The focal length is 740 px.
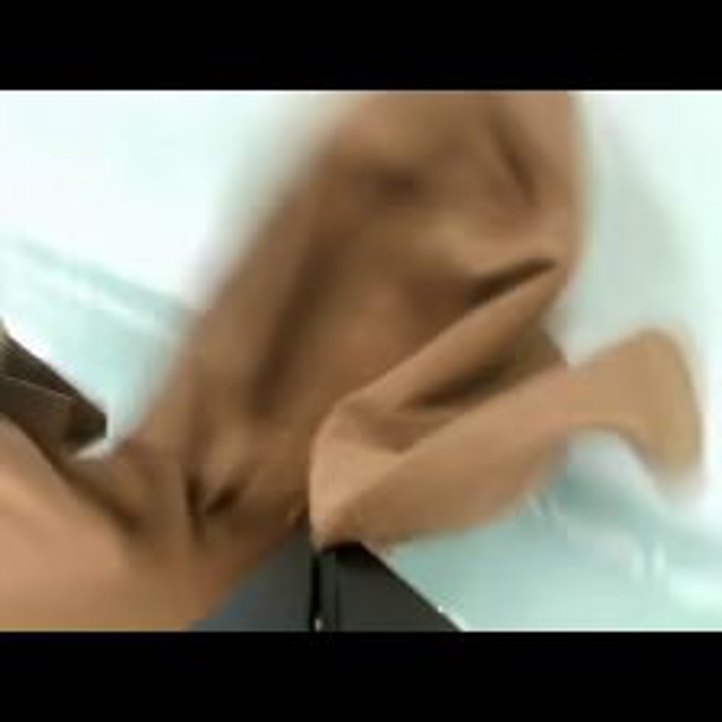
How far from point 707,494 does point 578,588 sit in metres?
0.056

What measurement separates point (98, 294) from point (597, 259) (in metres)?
0.288

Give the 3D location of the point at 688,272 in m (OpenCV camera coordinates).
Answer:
(0.104, -0.036, 0.205)

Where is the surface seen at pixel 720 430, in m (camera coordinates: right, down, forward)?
(0.115, 0.008, 0.209)

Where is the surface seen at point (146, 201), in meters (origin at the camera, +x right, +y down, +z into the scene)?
(-0.084, -0.101, 0.373)

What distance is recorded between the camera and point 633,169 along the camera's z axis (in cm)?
20.8

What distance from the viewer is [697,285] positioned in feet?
0.670

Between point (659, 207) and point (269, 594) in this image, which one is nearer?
point (269, 594)

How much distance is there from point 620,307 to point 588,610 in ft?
0.337

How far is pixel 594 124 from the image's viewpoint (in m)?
0.213

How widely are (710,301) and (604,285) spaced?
0.101ft

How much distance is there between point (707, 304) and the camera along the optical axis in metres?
0.204

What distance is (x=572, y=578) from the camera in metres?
0.252

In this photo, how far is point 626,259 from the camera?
0.713ft

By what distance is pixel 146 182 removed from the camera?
0.369 meters

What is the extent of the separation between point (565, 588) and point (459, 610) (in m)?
0.045

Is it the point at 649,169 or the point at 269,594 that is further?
the point at 649,169

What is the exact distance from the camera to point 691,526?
0.733ft

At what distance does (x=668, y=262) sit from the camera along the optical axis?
20.8cm
